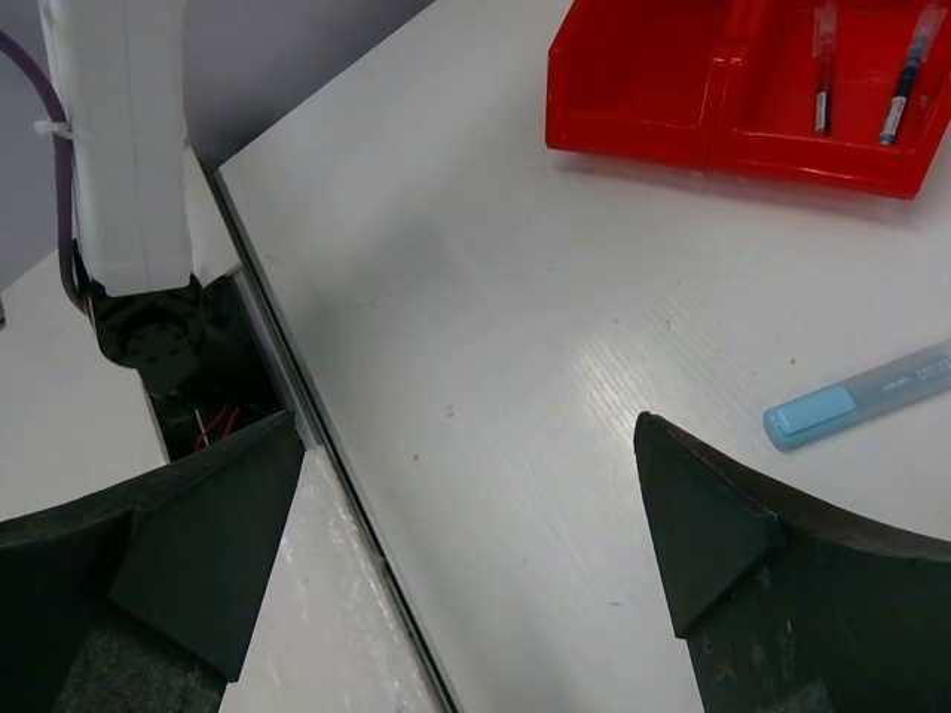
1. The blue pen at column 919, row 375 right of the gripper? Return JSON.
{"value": true}
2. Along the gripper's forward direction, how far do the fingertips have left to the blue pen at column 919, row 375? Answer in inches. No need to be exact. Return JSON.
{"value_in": 4}
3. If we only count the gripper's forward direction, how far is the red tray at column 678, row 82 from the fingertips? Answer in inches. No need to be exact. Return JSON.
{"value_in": 14}
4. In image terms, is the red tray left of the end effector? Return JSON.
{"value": false}
